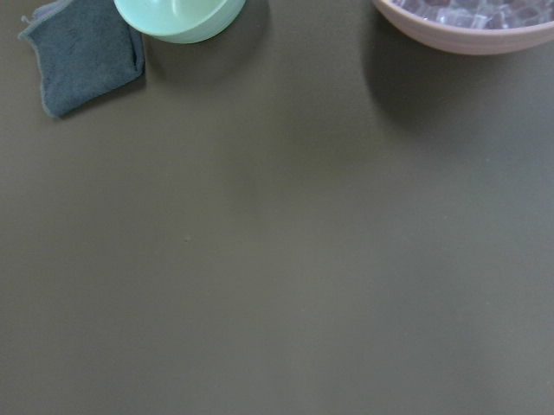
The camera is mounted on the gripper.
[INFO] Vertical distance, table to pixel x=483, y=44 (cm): 7.2
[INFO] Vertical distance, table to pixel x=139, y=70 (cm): 0.0
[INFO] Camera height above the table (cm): 32.3
